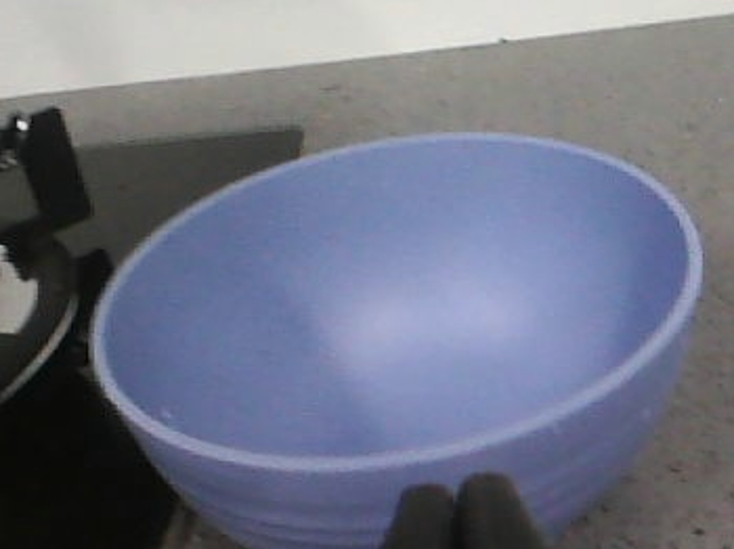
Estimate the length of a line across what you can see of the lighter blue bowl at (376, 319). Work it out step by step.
Real span: about 13.0 cm
Edge pixels: (116, 408), (698, 290)
Span in pixels = sqrt((698 - 116)^2 + (408 - 290)^2) = 594 px
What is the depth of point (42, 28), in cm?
58.5
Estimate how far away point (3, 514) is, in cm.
30.0
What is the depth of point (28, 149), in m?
0.40
